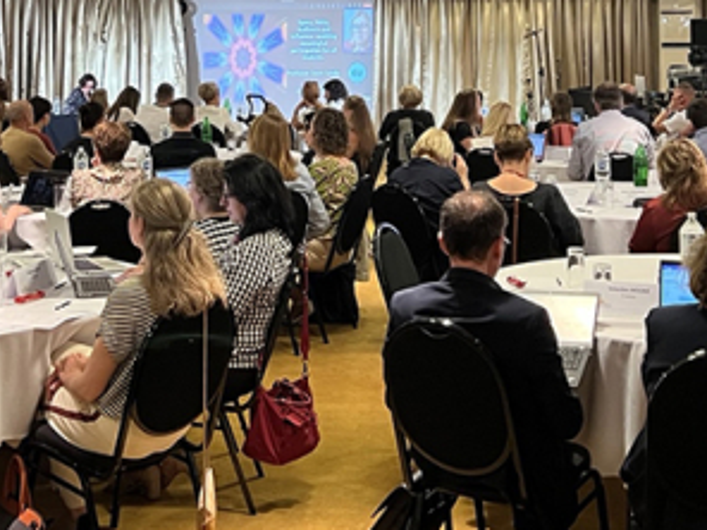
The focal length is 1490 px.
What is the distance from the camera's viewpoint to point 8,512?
3.87m

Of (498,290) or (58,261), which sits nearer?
(498,290)

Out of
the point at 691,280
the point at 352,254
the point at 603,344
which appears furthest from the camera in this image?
the point at 352,254

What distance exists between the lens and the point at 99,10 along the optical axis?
1875 cm

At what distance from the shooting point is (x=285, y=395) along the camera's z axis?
4.43m

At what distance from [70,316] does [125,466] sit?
456 mm

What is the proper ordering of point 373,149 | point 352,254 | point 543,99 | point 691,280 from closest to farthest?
point 691,280 < point 352,254 < point 373,149 < point 543,99

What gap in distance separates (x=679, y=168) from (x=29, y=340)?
2.57m

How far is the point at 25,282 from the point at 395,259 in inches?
45.6

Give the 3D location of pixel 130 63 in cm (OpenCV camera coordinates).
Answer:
(-286, -259, 1895)

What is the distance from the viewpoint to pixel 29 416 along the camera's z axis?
3973mm

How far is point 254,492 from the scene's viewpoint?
4768mm

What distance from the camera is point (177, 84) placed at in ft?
62.8

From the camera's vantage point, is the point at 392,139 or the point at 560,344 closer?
the point at 560,344

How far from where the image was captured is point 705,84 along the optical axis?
12.4 m

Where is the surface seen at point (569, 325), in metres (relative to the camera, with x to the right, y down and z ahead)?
(0.56, 0.16, 3.86)

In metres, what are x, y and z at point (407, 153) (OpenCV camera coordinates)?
(0.40, -0.83, 11.10)

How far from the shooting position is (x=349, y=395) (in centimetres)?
620

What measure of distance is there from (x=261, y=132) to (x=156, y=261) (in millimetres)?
3407

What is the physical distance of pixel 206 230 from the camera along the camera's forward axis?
4868 mm

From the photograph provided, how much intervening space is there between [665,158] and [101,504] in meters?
2.42

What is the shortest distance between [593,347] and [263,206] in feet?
4.59

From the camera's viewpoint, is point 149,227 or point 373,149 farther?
point 373,149
